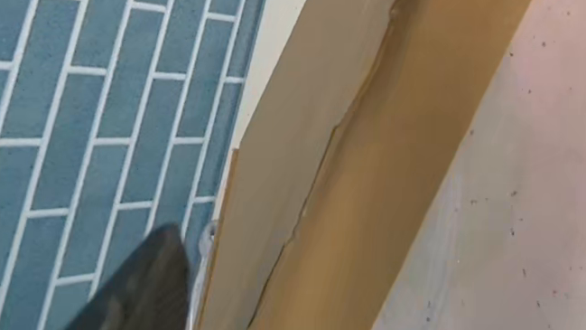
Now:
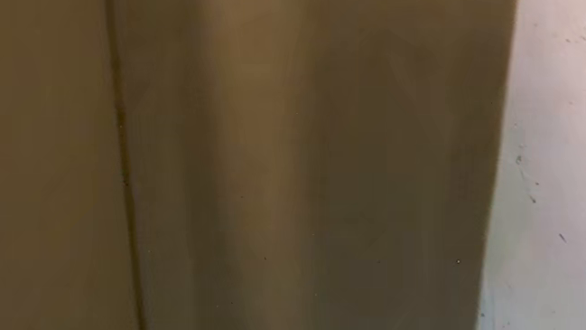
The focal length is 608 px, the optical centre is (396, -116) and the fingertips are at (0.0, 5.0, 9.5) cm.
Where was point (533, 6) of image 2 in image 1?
[571, 72]
